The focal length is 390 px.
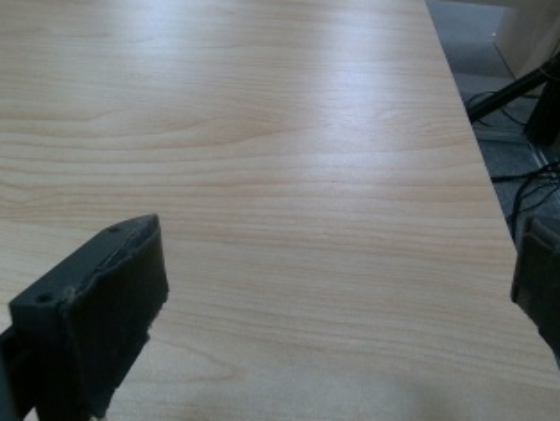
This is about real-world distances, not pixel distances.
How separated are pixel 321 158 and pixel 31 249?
0.126m

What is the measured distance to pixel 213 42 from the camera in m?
0.287

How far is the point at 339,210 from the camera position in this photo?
166mm

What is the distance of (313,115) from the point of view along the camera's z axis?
218 mm

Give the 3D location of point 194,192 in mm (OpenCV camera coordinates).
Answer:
(-37, -8, 173)

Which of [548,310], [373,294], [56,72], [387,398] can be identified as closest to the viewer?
[548,310]

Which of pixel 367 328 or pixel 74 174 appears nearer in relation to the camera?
pixel 367 328

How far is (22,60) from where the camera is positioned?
26.0 cm

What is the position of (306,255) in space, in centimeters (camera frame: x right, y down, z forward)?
(1.0, 1.7, 14.9)

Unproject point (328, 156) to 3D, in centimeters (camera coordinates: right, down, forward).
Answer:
(2.4, -2.7, 19.2)

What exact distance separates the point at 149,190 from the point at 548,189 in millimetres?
1030

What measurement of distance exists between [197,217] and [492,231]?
12.3 centimetres

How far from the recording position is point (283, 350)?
0.402 ft

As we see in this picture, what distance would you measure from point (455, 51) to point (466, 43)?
0.082m

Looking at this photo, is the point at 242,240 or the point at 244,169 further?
the point at 244,169

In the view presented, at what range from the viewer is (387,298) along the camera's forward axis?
0.135 metres

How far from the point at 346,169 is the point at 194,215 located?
0.074m

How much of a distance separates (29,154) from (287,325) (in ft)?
0.492

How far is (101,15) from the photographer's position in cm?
31.9

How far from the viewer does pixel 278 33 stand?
30.1cm

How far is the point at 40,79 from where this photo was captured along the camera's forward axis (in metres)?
0.242

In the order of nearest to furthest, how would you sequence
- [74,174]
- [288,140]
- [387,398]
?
[387,398]
[74,174]
[288,140]

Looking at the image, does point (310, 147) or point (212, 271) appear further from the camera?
point (310, 147)
